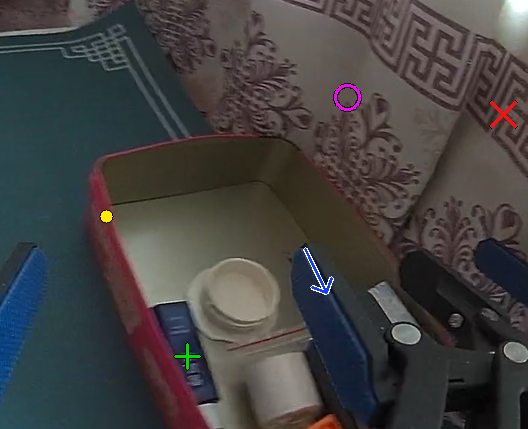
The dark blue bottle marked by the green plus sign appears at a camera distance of 23 centimetres.
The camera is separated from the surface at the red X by 22 centimetres.
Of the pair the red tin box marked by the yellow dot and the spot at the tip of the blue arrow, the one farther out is the red tin box marked by the yellow dot.
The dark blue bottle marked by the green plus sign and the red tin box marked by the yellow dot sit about 10 centimetres from each other.
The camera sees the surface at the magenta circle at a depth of 31 centimetres.
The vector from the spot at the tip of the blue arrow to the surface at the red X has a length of 19 centimetres.
